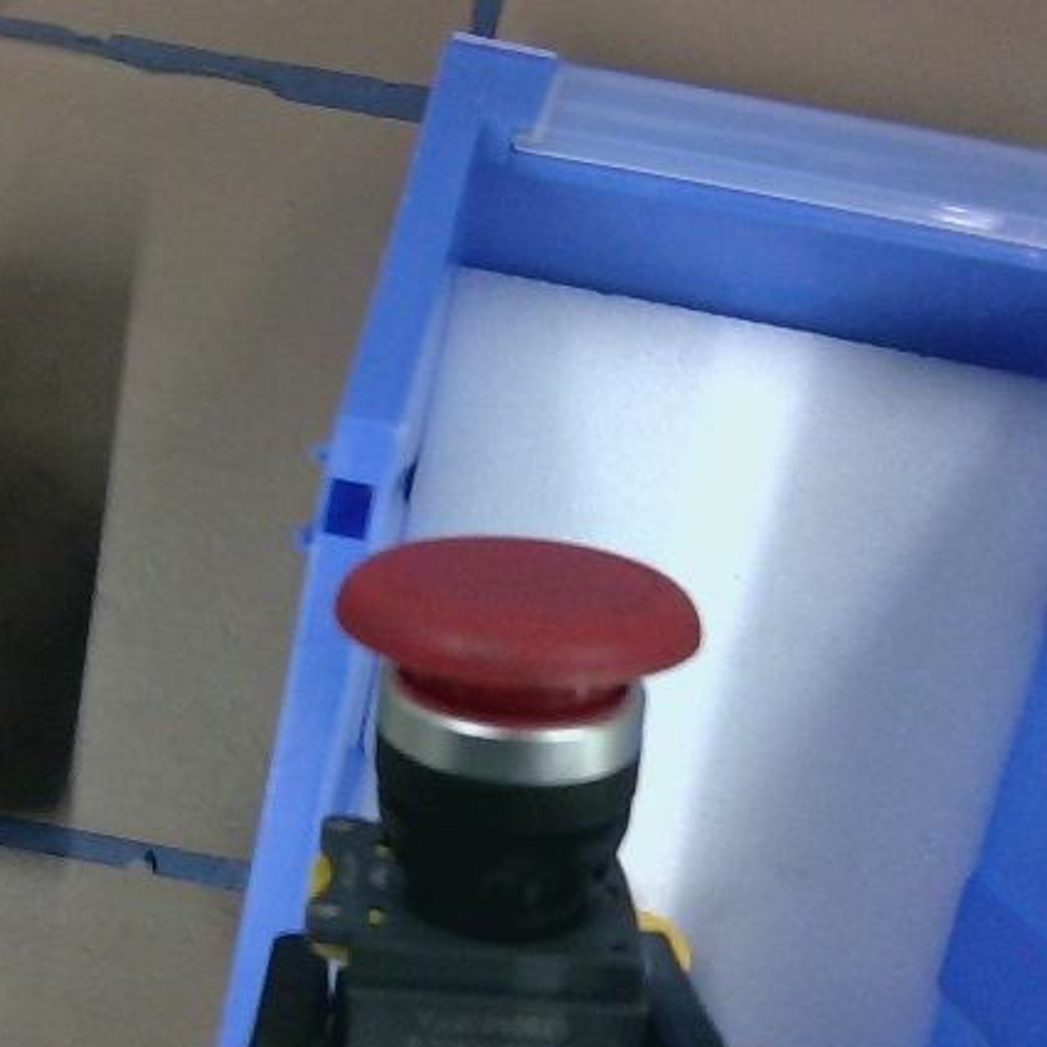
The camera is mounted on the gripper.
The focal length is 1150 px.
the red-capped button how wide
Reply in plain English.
Approximately 0.040 metres.

